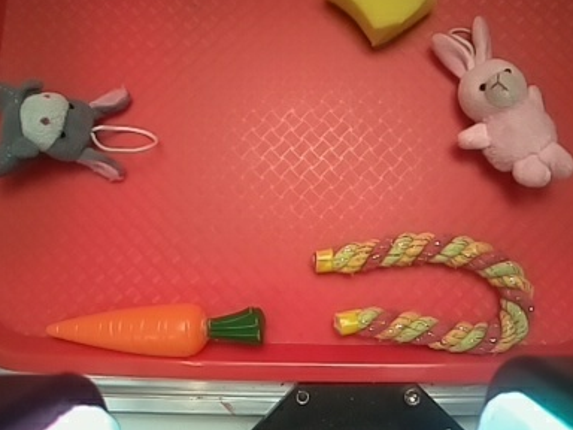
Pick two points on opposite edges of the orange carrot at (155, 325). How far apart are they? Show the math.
Real span ≈ 2.9 cm
Edges: (155, 306), (155, 356)
Span in pixels = 356 − 306 = 50 px
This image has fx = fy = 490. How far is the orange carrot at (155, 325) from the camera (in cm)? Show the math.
Depth = focal length × real span ÷ span in pixels = 490 × 2.9 ÷ 50 = 28.4 cm
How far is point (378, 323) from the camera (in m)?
0.288
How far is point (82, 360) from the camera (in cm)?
29.4
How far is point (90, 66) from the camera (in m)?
0.320
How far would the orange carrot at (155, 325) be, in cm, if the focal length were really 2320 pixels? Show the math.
Depth = focal length × real span ÷ span in pixels = 2320 × 2.9 ÷ 50 = 134.6 cm
